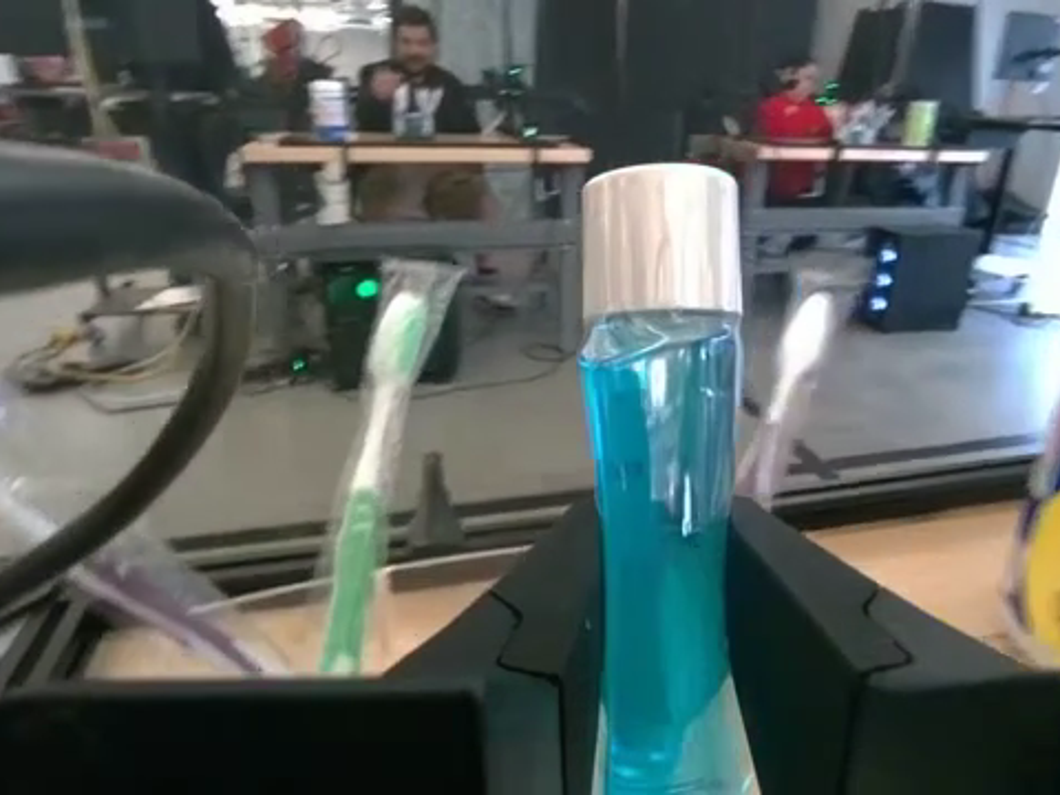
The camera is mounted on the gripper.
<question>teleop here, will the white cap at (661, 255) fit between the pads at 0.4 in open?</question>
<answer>No</answer>
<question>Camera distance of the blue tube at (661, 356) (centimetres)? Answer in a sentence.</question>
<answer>Relative to the camera, the blue tube at (661, 356) sits at a depth of 9.3 cm.</answer>
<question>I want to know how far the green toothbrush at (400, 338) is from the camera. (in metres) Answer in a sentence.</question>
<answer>The range from the camera to the green toothbrush at (400, 338) is 0.229 m.</answer>
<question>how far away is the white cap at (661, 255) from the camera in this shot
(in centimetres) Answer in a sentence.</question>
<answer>In this image, the depth of the white cap at (661, 255) is roughly 9.4 cm.</answer>
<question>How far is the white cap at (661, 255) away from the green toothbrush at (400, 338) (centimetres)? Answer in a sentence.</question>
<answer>A string stretched from the white cap at (661, 255) to the green toothbrush at (400, 338) would measure 15.3 cm.</answer>
